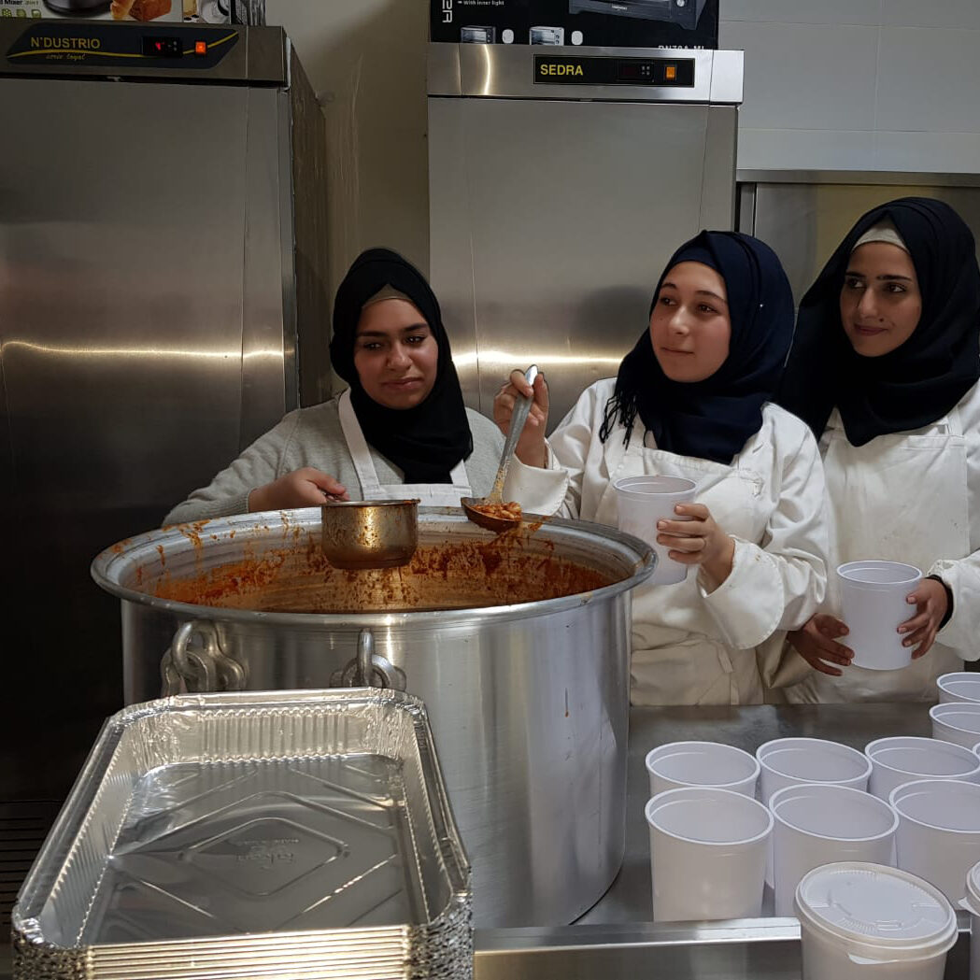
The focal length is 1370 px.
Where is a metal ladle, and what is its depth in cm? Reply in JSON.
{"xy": [503, 466], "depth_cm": 199.8}
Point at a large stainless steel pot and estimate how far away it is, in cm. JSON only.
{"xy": [464, 674], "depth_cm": 134.2}
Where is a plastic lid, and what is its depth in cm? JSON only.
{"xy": [876, 911], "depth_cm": 113.2}
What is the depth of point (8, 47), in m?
2.67
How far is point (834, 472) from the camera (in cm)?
232.7
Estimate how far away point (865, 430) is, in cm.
230.3
